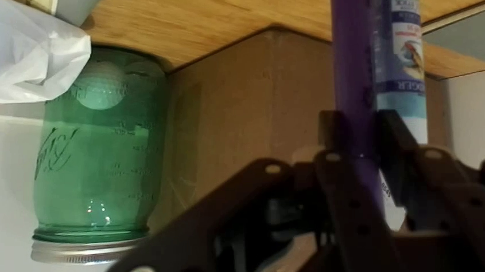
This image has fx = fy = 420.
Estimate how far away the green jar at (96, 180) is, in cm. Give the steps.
True size ~ 16.4 cm
Opposite edges: (90, 263), (108, 47)
Apparent size = sqrt((108 - 90)**2 + (263 - 47)**2) = 217 px
Distance = focal length * true size / apparent size = 420 * 16.4 / 217 = 31.7 cm
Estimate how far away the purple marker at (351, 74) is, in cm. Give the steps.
True size ~ 1.5 cm
Opposite edges: (334, 75), (371, 73)
Apparent size = sqrt((371 - 334)**2 + (75 - 73)**2) = 37 px
Distance = focal length * true size / apparent size = 420 * 1.5 / 37 = 17.0 cm
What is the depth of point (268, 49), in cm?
28.1
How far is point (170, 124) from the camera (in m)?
0.379
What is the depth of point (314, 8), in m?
0.257
